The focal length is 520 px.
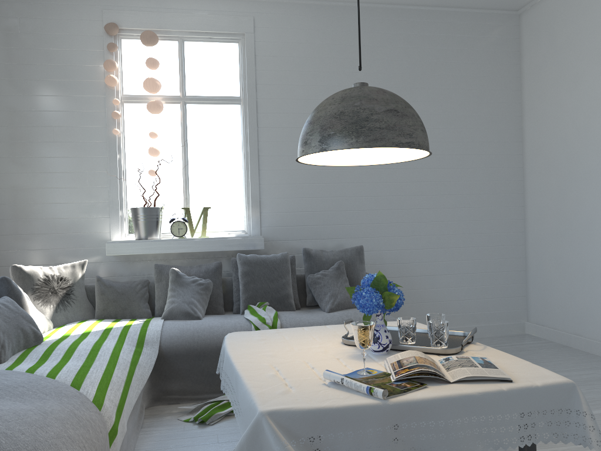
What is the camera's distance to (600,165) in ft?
15.8

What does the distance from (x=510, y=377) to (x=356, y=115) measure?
1.13 meters

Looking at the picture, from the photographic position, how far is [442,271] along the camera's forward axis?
580 cm

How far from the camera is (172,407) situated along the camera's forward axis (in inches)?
151

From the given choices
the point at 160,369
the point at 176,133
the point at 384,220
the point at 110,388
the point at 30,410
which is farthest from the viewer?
the point at 384,220

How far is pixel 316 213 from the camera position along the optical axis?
552 cm

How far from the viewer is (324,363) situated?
7.23 feet

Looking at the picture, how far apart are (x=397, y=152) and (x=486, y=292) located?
12.8 feet

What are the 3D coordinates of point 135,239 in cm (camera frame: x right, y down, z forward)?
(-164, 5, 517)

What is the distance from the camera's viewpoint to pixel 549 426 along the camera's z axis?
1802 millimetres

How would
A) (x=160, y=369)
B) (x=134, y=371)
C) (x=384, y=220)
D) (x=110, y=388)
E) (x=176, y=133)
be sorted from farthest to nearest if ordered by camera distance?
(x=384, y=220)
(x=176, y=133)
(x=160, y=369)
(x=134, y=371)
(x=110, y=388)

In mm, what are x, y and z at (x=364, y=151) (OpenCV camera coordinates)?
(319, -419, 2605)

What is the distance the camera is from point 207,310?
474 centimetres

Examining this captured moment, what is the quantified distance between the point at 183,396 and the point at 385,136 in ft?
8.96

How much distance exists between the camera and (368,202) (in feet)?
18.5

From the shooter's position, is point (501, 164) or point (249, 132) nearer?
point (249, 132)

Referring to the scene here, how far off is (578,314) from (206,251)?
12.2ft

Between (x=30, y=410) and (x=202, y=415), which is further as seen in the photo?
(x=202, y=415)

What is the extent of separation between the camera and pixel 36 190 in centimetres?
500

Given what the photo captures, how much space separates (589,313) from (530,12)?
3.30 m

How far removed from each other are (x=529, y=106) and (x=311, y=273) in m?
3.16

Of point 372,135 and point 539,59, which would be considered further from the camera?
point 539,59

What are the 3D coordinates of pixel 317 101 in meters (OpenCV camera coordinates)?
(0.18, -1.42, 5.52)
